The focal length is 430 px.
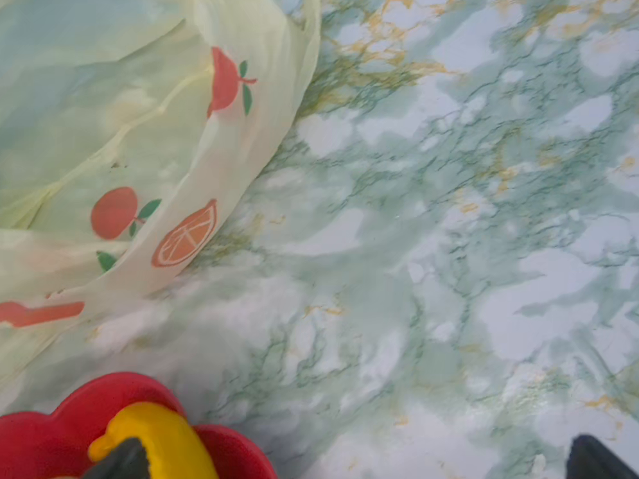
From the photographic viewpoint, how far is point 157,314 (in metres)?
0.33

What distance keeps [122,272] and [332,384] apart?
150 mm

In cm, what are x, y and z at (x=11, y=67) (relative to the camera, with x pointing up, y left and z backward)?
(12.4, 23.4, -33.7)

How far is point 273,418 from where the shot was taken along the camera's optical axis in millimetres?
289

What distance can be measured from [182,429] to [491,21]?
38.2 cm

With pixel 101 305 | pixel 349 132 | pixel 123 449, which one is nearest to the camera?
pixel 123 449

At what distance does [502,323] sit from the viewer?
0.927 ft

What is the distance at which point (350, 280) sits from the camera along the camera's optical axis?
12.25 inches

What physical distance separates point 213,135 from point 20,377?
225mm

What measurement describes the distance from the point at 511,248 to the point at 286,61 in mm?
205

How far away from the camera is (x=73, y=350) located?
330 mm

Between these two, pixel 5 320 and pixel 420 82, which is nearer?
pixel 5 320

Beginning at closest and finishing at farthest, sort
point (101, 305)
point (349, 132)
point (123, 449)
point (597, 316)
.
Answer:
point (123, 449), point (597, 316), point (101, 305), point (349, 132)

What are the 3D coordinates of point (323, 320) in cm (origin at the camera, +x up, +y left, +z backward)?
(-5.2, -0.5, -30.5)

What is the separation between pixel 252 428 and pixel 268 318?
67mm

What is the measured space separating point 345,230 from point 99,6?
257 millimetres

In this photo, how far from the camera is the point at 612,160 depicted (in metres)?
0.31

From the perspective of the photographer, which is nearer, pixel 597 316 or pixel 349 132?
pixel 597 316

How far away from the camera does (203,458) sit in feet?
0.74

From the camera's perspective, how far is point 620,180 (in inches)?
11.85

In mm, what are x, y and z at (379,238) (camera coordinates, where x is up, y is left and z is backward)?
(1, -46, -318)

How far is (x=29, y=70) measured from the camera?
13.93 inches
